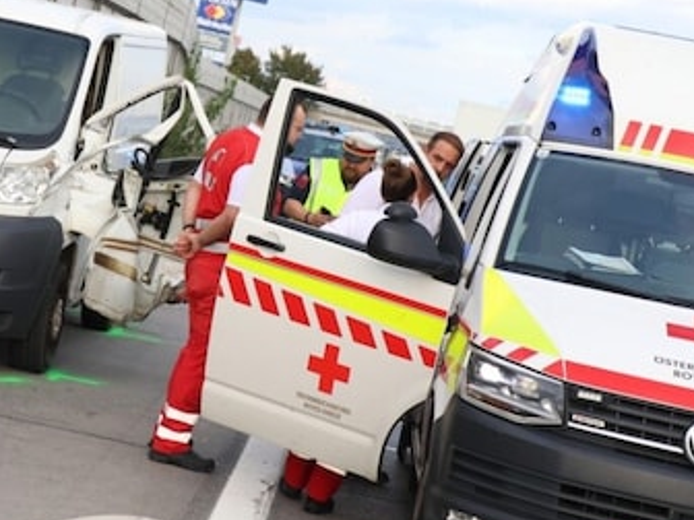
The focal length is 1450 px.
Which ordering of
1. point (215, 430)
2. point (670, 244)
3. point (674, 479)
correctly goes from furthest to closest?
point (215, 430)
point (670, 244)
point (674, 479)

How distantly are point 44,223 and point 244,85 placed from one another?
118 ft

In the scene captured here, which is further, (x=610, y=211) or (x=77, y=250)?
(x=77, y=250)

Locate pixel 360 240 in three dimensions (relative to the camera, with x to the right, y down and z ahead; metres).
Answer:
(0.06, -0.09, 6.57)

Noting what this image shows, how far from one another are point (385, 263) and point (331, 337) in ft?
1.35

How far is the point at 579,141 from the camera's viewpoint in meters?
6.59

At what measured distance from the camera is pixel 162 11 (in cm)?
3166

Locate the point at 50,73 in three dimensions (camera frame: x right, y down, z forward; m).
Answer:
(-1.89, -1.19, 9.14)

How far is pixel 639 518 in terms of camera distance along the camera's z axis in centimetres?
530

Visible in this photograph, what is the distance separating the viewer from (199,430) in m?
8.49

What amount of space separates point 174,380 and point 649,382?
269cm

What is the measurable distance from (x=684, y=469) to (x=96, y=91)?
5.29 metres

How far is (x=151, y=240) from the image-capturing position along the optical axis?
375 inches

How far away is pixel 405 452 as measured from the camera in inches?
341

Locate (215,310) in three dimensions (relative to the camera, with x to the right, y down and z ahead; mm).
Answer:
(-602, 233, 6654)

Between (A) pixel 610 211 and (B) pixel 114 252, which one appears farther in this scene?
(B) pixel 114 252

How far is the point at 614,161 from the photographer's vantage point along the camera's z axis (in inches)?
257

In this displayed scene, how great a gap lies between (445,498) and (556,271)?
1106 millimetres

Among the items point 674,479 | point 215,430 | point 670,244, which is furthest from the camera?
point 215,430

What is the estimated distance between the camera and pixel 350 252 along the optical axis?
253 inches

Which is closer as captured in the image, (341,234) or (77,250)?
(341,234)

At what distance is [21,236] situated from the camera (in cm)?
830

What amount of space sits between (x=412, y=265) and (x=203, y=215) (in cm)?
175
